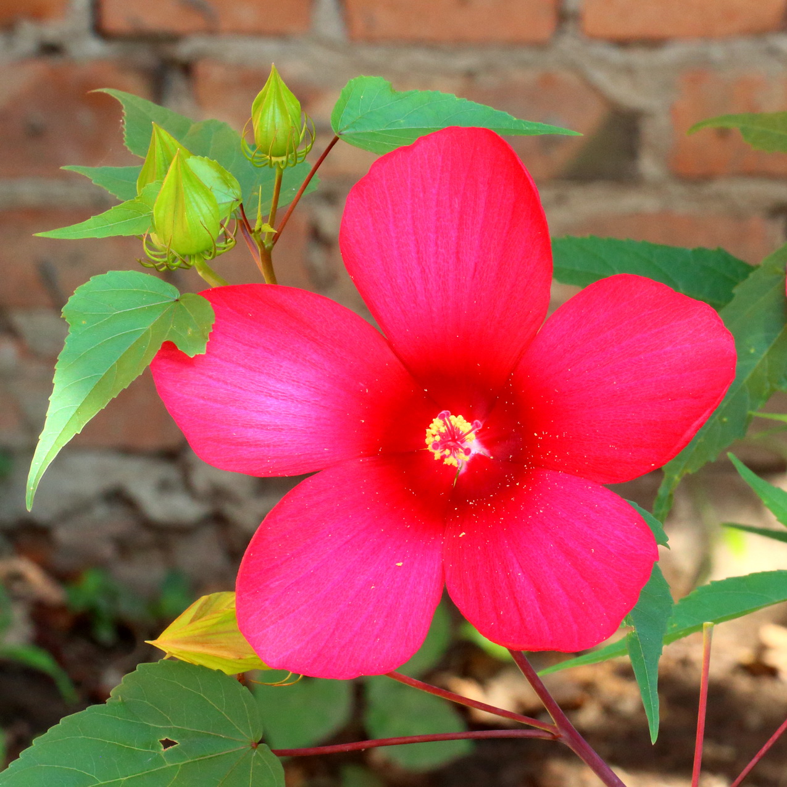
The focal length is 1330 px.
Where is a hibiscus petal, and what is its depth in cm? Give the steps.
Position in the image: (451, 260)
Opposite edges: (434, 133), (474, 416)
Size in the image = sqrt((474 - 434)**2 + (416 - 133)**2) = 286 px
Actual size ~ 7.0 cm
Depth = focal length * actual size / size in the image = 1330 * 7.0 / 286 = 32.6 cm
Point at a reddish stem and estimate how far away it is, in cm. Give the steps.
Position in the image: (413, 739)
Opposite edges: (274, 753), (552, 734)
Size in the image = sqrt((552 - 274)**2 + (753 - 734)**2) = 279 px
Actual size ~ 7.6 cm
Depth = focal length * actual size / size in the image = 1330 * 7.6 / 279 = 36.2 cm
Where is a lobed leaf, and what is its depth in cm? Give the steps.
Position in the image: (415, 116)
Opposite edges: (333, 112), (578, 135)
Size in the image = sqrt((578 - 333)**2 + (135 - 112)**2) = 246 px
Actual size ~ 6.7 cm
Depth = focal length * actual size / size in the image = 1330 * 6.7 / 246 = 36.2 cm
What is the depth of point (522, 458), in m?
0.348
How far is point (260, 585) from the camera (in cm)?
31.8
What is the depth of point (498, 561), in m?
0.324
